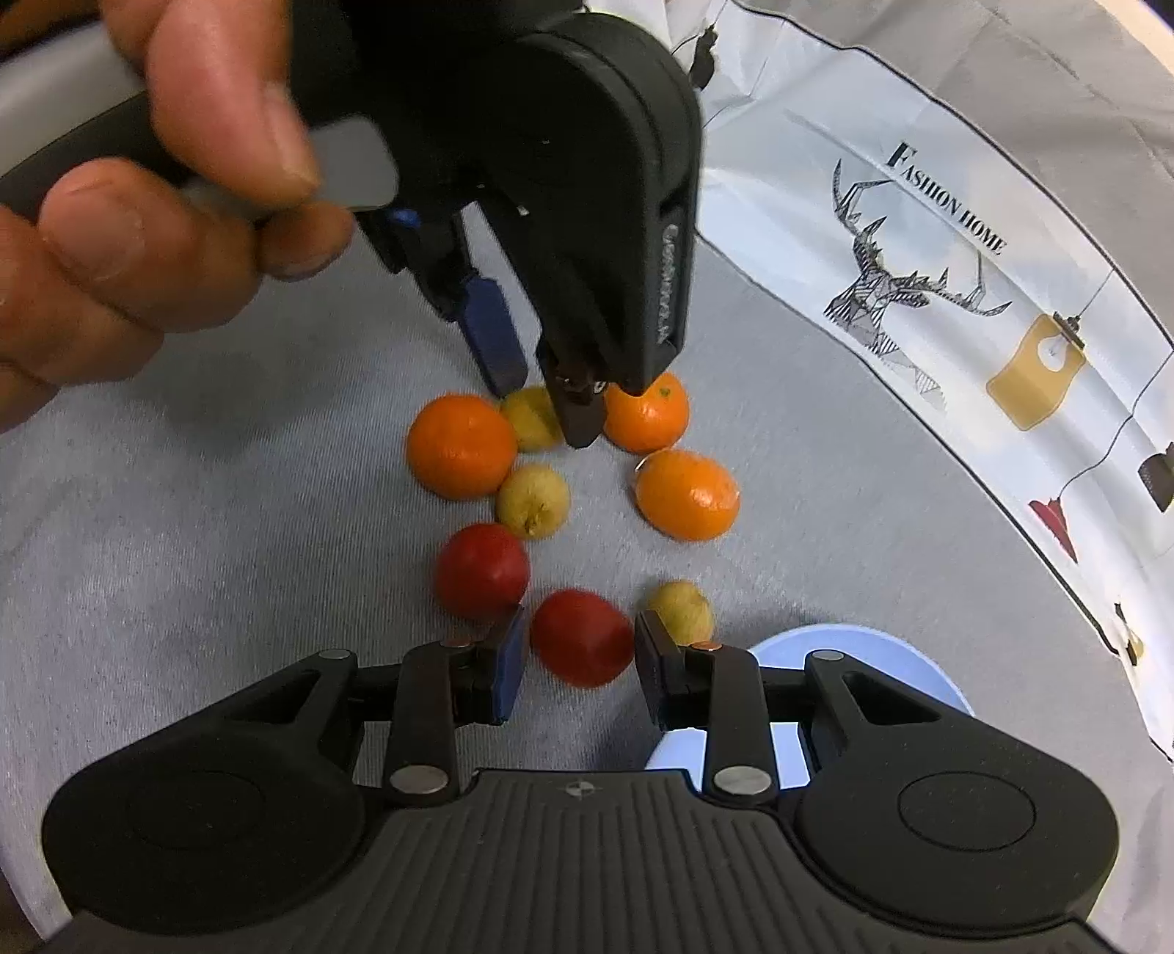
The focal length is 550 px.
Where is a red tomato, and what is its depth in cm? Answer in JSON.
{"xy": [580, 634], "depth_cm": 14.2}
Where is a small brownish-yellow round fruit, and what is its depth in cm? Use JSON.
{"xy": [536, 494], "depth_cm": 19.2}
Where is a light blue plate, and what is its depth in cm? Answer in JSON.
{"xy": [682, 750], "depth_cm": 16.5}
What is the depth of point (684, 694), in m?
0.096
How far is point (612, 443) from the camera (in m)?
0.241
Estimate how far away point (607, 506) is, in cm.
22.5
